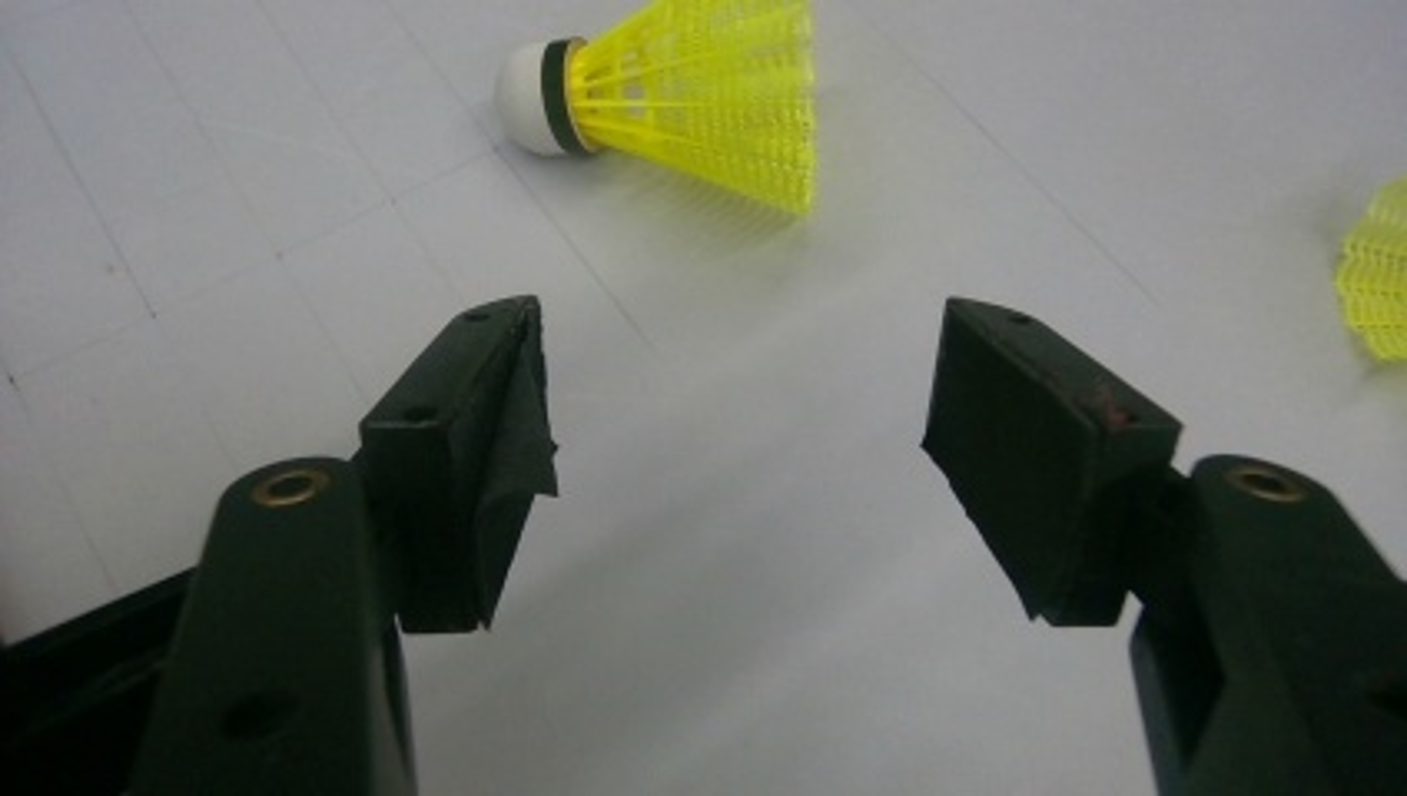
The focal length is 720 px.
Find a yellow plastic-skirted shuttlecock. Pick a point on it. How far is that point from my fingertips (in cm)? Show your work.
Where the fingertips would meet: at (735, 367), depth ≈ 10.8 cm
Yellow plastic-skirted shuttlecock: at (1368, 283), depth ≈ 19.8 cm
Ahead = object depth − fingertip depth = 19.8 − 10.8 = 9.0 cm
Right of the fingertips ≈ 17.9 cm
Down from the fingertips ≈ -2.7 cm
Straight-line distance = √(ahead² + right² + down²) = √(9.0² + 17.9² + (-2.7)²) = 20.2 cm
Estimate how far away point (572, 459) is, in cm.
16.3
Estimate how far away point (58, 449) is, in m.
0.15
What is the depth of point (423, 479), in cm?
7.5
